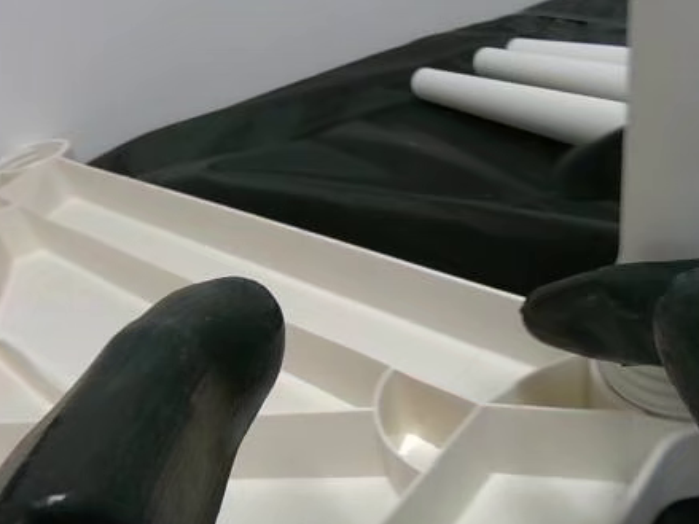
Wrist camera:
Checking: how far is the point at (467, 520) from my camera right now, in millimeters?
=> 192 mm
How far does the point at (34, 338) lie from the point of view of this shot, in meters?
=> 0.340 m
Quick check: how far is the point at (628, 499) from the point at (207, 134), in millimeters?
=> 466 mm
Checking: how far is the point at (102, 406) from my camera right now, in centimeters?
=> 6.5 cm
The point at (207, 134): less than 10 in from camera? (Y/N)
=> N
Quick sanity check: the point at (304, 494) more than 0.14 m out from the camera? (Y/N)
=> Y
